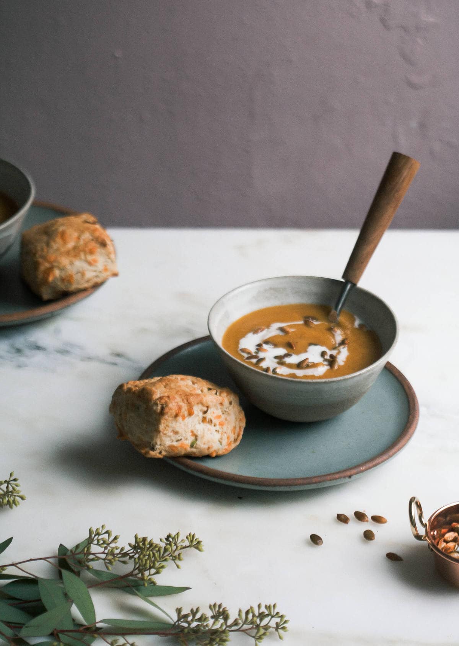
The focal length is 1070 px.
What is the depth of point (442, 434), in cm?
83.2
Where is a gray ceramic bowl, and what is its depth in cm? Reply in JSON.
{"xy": [302, 389], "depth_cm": 76.8}
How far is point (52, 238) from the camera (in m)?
0.943
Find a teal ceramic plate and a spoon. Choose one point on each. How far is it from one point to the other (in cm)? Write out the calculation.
Teal ceramic plate: at (297, 439), depth ≈ 80.0 cm
Spoon: at (376, 222), depth ≈ 86.5 cm
Gap across the image ≈ 18.2 cm
Depth gap = 86.5 − 80.0 = 6.5 cm
Straight-line distance = √(gap across the image² + depth gap²) = √(18.2² + 6.5²) = 19.3 cm
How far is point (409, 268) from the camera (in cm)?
108.1
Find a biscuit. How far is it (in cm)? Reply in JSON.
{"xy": [177, 416], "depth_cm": 74.9}
